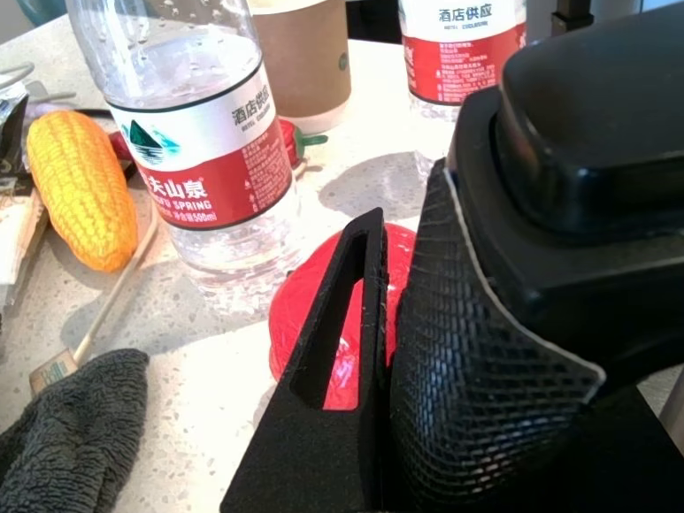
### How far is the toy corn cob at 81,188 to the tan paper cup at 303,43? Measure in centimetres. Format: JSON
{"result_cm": 16.0}

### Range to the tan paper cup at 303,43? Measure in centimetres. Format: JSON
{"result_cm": 36.9}

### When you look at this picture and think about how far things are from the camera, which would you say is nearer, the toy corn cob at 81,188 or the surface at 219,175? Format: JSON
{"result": "surface at 219,175"}

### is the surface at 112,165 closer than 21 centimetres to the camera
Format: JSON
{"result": false}

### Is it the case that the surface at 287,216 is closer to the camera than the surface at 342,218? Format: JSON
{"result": true}

